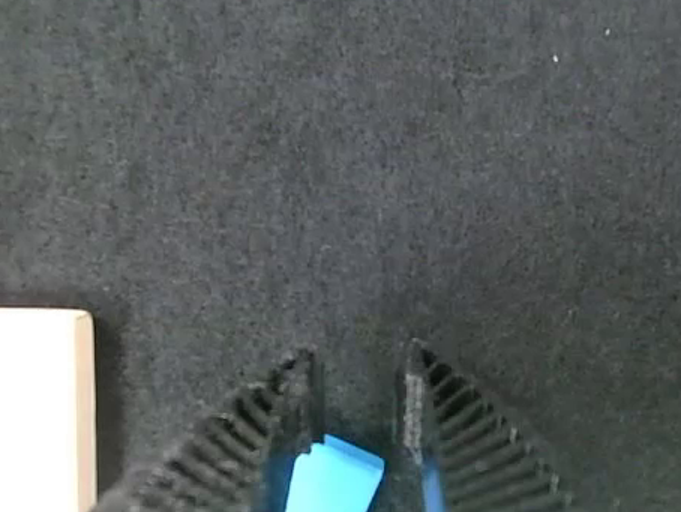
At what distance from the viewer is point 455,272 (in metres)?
0.137

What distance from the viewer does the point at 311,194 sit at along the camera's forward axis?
13.9 cm

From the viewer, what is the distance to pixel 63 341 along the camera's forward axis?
0.140m

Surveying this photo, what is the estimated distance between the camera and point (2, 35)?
14.4 cm

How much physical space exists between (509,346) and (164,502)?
0.249ft

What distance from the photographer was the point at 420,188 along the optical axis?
13.7 centimetres

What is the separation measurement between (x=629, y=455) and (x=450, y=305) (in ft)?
0.155

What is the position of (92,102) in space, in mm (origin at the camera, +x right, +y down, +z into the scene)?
(-50, -31, 143)

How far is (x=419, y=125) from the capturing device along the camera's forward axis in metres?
0.137

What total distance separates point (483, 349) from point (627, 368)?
29mm

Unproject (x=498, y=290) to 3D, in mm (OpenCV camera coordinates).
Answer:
(32, 7, 137)

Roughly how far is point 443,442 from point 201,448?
35 millimetres

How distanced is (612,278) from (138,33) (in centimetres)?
10.7

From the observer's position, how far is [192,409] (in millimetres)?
143

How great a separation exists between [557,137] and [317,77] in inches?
1.95

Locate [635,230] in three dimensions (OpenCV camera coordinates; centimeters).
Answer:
(5.9, -0.5, 13.4)

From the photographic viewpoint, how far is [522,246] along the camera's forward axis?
136 mm

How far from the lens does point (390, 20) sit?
13.7 cm
